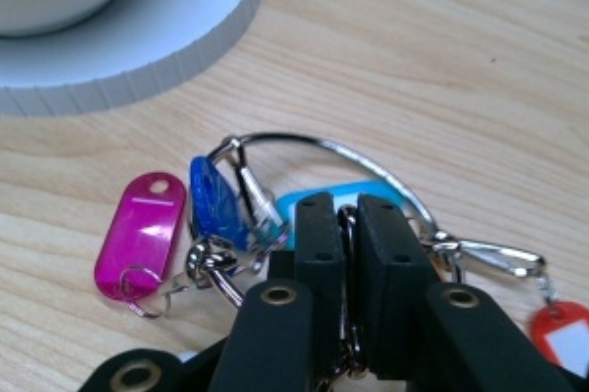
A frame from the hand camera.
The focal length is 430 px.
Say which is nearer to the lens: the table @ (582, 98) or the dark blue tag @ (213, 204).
The closer one is the dark blue tag.
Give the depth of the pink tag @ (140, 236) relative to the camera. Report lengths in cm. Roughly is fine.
The pink tag @ (140, 236) sits about 13 cm away.
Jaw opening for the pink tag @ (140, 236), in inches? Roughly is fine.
1 in, roughly.
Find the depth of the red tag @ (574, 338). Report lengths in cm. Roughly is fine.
Around 12 cm.
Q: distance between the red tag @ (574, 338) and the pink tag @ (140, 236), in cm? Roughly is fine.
About 13 cm, straight-line.
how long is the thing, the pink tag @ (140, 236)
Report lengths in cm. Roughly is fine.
It's 4 cm long.
